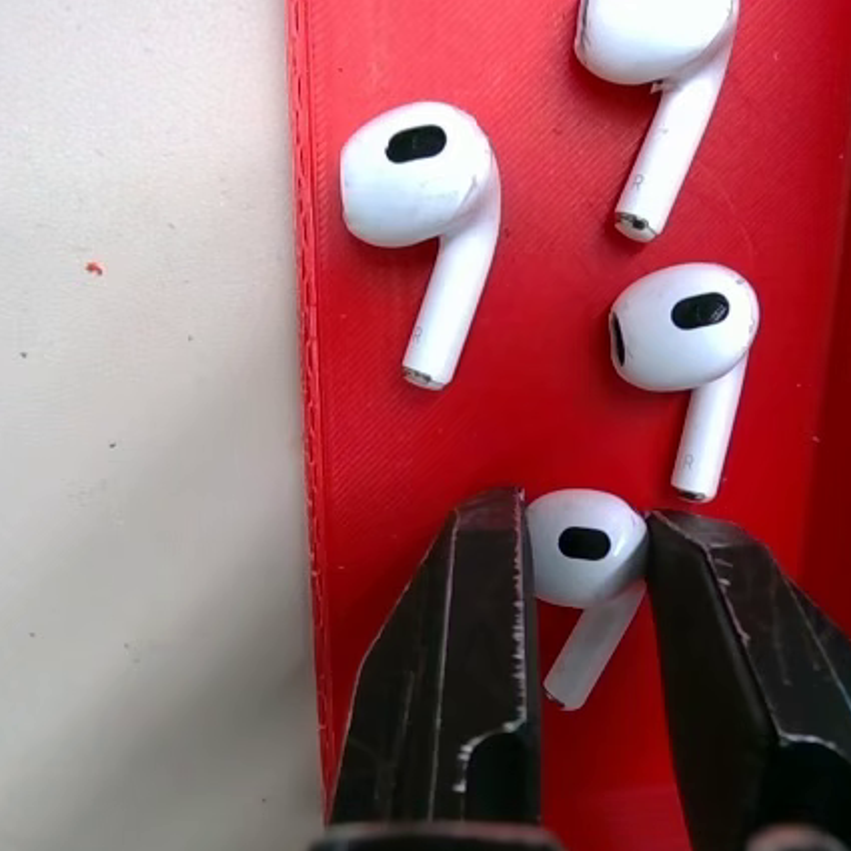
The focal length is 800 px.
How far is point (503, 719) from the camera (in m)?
0.060
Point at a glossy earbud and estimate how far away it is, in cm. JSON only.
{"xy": [685, 323], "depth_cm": 9.3}
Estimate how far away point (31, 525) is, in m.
0.100
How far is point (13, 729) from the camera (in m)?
0.105
